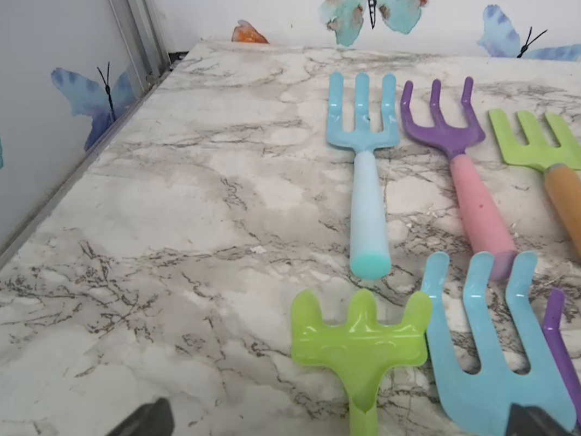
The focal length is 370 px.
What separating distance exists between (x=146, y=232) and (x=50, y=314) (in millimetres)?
69

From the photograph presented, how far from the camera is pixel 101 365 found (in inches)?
8.30

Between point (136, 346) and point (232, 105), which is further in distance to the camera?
point (232, 105)

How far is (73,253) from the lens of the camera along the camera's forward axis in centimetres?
26.4

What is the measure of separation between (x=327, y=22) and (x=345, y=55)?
0.049 m

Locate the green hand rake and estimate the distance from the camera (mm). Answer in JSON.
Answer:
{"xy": [359, 342], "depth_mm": 190}

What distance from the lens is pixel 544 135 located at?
303mm

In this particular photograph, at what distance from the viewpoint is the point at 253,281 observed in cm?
23.6

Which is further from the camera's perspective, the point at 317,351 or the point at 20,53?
the point at 20,53

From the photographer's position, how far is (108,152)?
33.7 cm

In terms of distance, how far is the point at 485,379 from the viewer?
0.176 m

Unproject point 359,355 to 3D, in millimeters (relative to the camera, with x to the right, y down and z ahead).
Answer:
(36, 66, 187)

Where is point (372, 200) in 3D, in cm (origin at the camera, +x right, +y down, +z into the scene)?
(5.7, -1.1, 24.3)

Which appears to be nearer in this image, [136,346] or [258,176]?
[136,346]

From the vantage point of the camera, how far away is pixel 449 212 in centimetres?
25.8

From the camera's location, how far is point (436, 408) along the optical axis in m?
0.176

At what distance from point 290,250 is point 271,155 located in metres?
0.100

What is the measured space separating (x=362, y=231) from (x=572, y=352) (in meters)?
0.132
